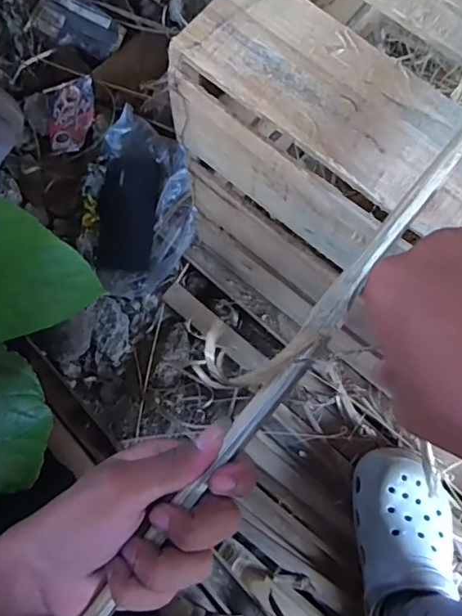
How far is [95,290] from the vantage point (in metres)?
0.44

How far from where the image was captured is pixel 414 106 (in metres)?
0.35

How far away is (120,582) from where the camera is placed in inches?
10.09

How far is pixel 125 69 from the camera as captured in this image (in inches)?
31.04

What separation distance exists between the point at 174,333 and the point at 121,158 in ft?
0.87

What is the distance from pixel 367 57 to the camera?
1.162 feet

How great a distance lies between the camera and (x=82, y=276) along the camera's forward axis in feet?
1.38

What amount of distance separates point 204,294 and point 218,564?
357 millimetres

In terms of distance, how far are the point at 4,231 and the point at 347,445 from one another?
19.22 inches

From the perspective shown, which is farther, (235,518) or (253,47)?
(253,47)

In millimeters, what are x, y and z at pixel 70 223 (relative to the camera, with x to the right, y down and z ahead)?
(-232, -122, 728)

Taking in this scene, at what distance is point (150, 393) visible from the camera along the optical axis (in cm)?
68.4

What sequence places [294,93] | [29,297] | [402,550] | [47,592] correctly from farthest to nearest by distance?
1. [402,550]
2. [29,297]
3. [294,93]
4. [47,592]

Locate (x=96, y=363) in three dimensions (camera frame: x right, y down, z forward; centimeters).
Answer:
(-18.5, 7.6, 69.0)

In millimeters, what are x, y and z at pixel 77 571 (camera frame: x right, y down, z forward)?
(-78, 133, 254)

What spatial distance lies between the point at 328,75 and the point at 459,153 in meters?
0.11

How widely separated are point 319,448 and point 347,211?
37.7 cm

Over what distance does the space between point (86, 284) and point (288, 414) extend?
1.123ft

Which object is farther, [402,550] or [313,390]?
[313,390]

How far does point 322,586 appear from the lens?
622 millimetres

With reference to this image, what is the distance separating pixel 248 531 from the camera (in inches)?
25.63

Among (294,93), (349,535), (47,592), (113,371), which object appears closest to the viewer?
(47,592)

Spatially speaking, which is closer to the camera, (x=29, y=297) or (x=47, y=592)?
(x=47, y=592)
